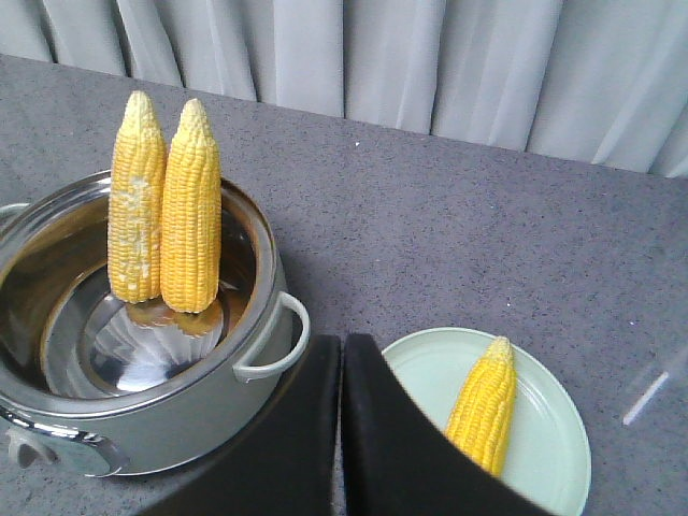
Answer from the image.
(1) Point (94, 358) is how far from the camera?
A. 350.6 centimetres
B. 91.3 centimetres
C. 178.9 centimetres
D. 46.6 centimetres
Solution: D
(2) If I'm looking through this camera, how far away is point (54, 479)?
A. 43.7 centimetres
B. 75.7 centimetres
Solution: A
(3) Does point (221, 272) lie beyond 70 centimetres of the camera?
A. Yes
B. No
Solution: B
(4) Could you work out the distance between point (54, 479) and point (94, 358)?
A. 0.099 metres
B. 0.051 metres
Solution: A
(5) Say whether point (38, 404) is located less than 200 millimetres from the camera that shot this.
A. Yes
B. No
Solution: B
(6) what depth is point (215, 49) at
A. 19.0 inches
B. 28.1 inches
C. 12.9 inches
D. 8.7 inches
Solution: B
